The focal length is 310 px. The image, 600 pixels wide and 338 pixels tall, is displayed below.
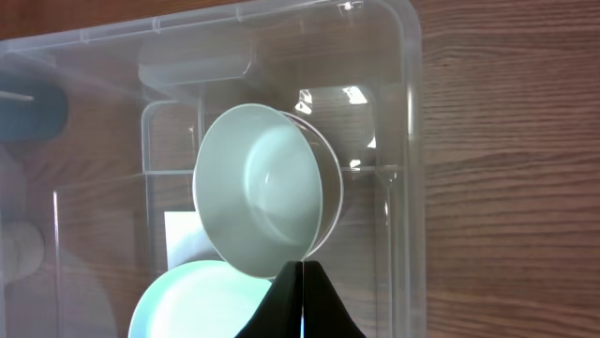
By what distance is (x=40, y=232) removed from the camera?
1.232 ft

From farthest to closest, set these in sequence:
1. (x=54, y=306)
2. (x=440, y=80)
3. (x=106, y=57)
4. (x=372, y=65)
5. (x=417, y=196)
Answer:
1. (x=54, y=306)
2. (x=440, y=80)
3. (x=372, y=65)
4. (x=106, y=57)
5. (x=417, y=196)

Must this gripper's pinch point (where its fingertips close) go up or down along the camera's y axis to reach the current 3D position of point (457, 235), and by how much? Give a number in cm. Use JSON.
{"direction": "down", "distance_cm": 2.3}

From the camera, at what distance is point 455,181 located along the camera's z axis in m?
0.258

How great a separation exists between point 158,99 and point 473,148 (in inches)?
12.29

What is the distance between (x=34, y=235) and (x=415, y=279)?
45.3 centimetres

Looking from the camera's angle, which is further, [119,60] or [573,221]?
[573,221]

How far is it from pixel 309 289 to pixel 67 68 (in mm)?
236

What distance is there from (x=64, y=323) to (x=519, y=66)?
0.553 m

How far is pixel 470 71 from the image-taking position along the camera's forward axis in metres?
0.253

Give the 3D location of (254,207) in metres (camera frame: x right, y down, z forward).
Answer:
(-0.038, 0.035, 0.271)

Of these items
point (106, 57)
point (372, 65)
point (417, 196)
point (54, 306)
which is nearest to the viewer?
point (417, 196)

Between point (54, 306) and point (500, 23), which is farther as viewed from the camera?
point (54, 306)

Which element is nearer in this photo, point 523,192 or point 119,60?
point 119,60

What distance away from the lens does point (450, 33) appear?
0.257m

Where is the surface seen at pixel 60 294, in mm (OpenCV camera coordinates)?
(-290, 155, 368)

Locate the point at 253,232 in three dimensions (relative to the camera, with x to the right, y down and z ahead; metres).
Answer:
(-0.037, 0.055, 0.258)

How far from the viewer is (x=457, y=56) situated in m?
0.256

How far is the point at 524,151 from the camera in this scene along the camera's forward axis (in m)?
0.245

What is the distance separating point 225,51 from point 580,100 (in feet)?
0.888

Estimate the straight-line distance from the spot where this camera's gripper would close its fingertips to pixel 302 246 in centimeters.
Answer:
14.4

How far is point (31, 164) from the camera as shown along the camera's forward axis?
0.378 m

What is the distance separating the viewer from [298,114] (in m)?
0.290

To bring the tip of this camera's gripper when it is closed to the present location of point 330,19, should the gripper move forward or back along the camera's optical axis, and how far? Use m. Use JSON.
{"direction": "forward", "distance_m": 0.070}

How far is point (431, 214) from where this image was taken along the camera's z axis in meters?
0.263

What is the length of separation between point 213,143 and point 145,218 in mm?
155

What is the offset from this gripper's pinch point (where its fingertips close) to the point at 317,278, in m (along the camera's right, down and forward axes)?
(0.005, -0.006, -0.016)
